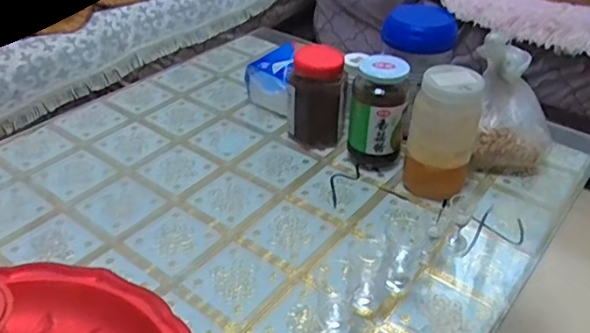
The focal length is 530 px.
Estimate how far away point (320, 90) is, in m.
0.763
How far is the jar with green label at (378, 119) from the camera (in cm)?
74.6
